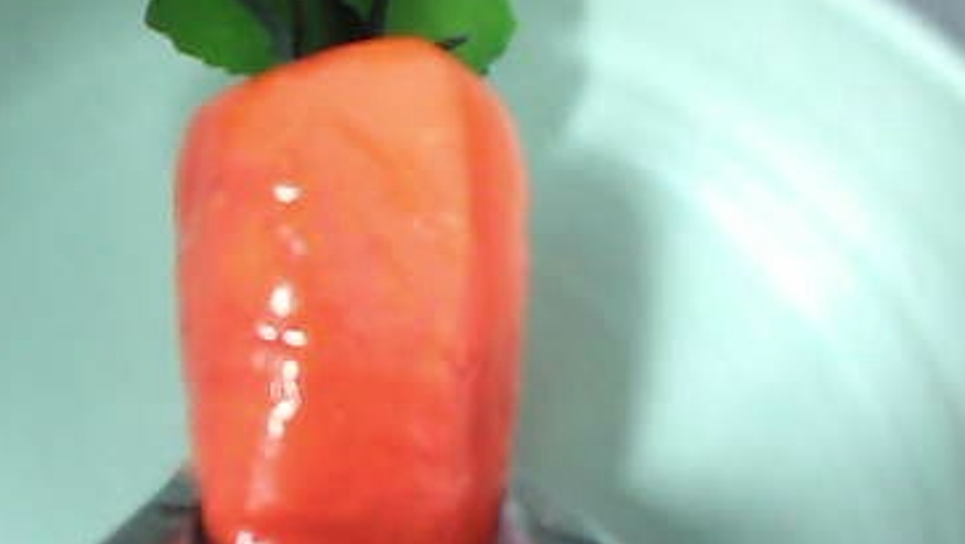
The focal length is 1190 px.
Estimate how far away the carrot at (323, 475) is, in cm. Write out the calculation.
Real size ≈ 3.1 cm
Edges: (194, 475), (507, 475)
Apparent size = 507 - 194 = 313 px
Distance = focal length × real size / apparent size = 1190 × 3.1 / 313 = 11.8 cm
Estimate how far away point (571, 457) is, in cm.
15.3
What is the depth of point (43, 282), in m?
0.179
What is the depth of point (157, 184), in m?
0.182
